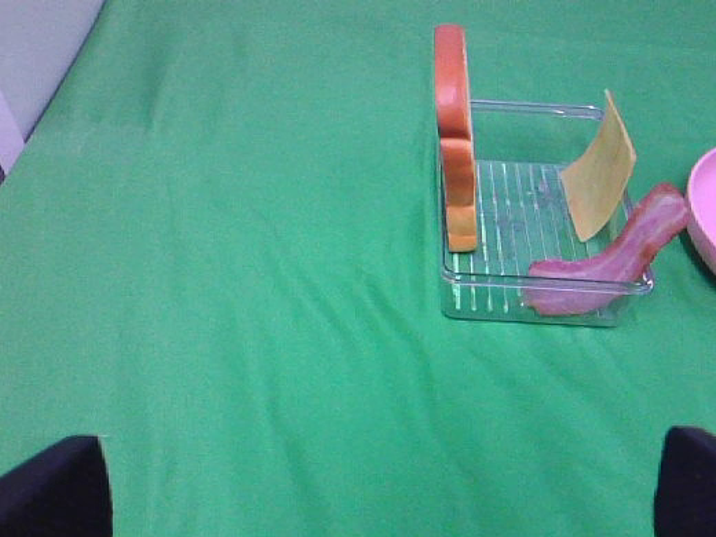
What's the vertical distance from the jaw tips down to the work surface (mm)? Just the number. 247
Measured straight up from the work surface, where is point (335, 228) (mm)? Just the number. 0
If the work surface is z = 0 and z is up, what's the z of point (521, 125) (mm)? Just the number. 16
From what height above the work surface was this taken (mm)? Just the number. 360
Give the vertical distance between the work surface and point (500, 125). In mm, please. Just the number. 17
